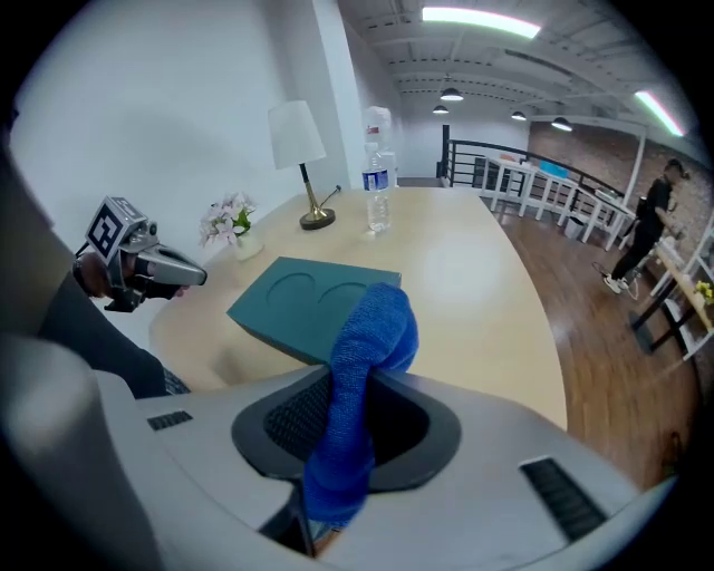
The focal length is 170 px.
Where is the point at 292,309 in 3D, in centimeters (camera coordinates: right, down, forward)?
(-8.2, 3.4, 21.9)

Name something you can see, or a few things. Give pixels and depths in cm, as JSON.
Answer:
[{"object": "blue cloth", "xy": [363, 368], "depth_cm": 9.4}]

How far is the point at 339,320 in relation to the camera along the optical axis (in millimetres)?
195

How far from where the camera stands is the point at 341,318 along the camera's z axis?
0.643 feet

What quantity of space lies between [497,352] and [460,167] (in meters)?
3.95

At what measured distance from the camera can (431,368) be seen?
0.20 meters

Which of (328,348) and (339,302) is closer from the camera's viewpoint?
(328,348)

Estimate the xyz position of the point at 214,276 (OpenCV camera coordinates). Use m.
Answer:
(-0.445, -0.026, 0.450)

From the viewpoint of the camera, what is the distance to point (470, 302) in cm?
25.5

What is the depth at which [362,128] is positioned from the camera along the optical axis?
1.18 m

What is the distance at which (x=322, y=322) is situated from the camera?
0.20m

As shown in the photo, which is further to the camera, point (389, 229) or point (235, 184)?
point (235, 184)

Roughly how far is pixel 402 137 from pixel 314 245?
4875 millimetres

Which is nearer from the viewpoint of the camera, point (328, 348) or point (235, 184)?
point (328, 348)

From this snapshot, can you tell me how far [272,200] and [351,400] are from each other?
973 millimetres

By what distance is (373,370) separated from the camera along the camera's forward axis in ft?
0.30

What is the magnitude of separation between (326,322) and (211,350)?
0.890 ft

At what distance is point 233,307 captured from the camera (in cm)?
24.1
